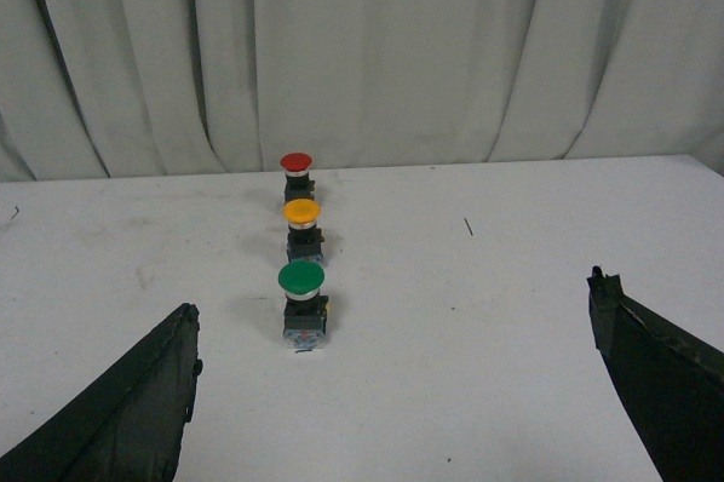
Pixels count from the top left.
Find: distance between gripper tips and the yellow button located at (302, 229).
Around 38.4 cm
